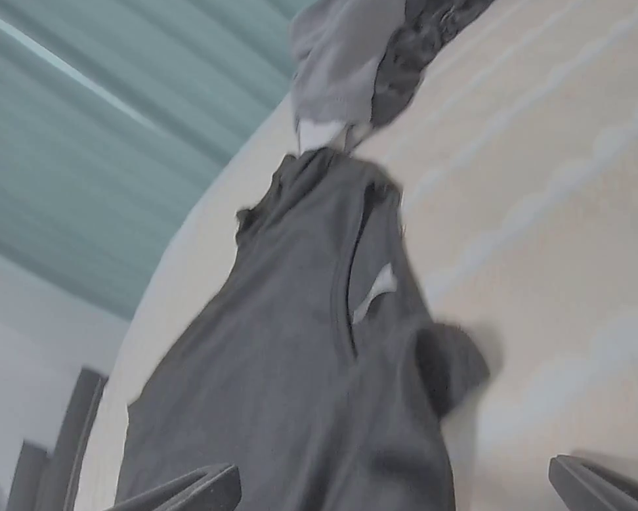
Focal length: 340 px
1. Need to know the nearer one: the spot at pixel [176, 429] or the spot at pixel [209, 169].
The spot at pixel [176, 429]
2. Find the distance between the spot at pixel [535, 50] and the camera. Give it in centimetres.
20.0 cm
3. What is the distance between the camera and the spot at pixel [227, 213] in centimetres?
72.4 cm
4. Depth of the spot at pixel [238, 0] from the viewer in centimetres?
127.1 cm
